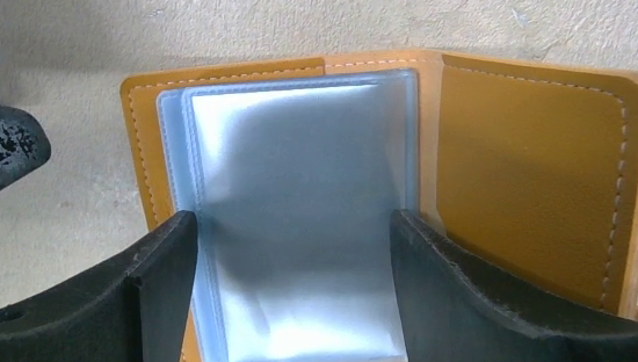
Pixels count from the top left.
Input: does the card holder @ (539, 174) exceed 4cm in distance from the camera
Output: yes
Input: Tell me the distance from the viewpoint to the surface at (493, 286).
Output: 9.1cm, roughly.
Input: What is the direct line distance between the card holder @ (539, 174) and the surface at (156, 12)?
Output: ~10.9cm
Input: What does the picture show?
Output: Two dark gripper fingers are over an open tan wallet-like item with a clear plastic sleeve, lying on a speckled grey surface.
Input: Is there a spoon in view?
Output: No, there isn't.
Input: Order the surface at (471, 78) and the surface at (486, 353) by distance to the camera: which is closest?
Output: The surface at (486, 353).
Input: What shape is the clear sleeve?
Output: It is roughly rectangular.
